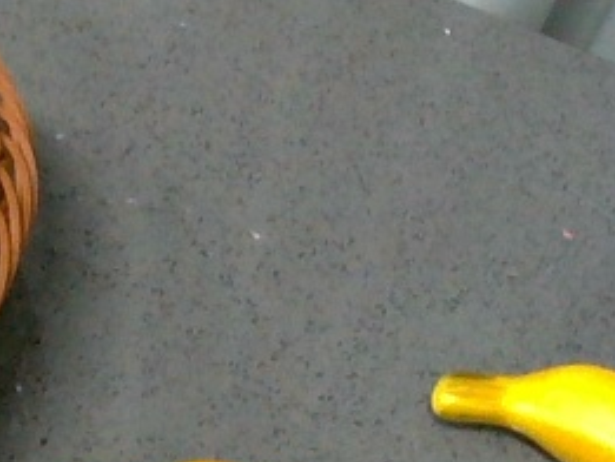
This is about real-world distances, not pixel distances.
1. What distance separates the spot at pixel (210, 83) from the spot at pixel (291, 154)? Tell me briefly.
0.054 meters
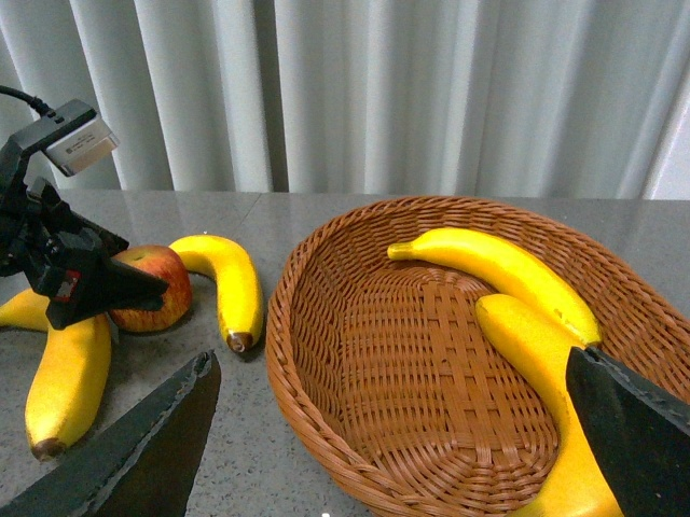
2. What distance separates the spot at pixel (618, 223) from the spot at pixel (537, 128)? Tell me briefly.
0.172 meters
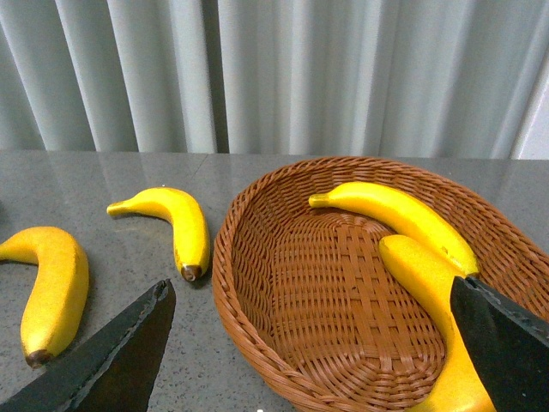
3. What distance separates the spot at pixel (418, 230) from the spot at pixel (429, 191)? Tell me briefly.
0.072 meters
